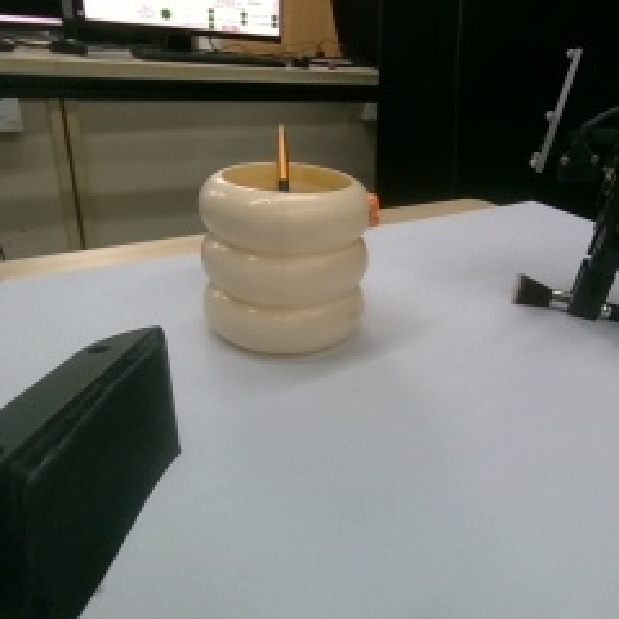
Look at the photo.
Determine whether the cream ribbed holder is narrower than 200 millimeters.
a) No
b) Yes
b)
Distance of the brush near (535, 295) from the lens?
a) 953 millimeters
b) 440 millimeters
b)
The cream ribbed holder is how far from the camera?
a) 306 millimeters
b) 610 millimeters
a)
